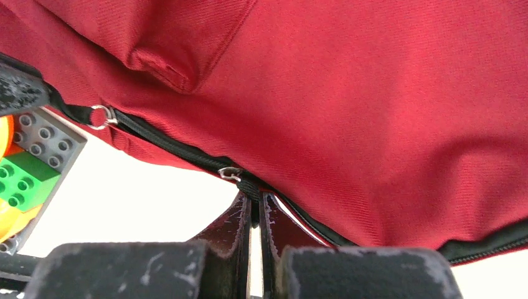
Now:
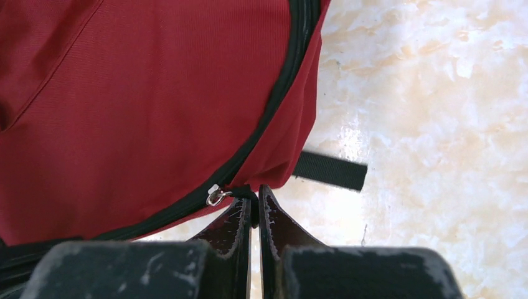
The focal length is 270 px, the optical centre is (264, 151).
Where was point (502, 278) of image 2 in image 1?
out of view
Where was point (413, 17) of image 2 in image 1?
out of view
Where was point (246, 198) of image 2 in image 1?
on the gripper
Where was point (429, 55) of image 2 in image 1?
out of view
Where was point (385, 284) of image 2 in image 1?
on the gripper
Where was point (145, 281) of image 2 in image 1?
on the gripper
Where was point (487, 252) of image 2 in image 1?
out of view
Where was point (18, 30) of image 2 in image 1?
out of view
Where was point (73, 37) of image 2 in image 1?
out of view
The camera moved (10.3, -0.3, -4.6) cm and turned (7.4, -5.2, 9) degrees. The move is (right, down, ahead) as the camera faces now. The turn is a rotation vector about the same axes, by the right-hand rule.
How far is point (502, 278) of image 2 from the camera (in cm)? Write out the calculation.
Match in image 1: out of view, so can't triangulate
Estimated depth ≈ 24.1 cm
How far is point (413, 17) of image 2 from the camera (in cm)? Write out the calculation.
Match in image 1: out of view, so can't triangulate
Estimated depth ≈ 22.3 cm
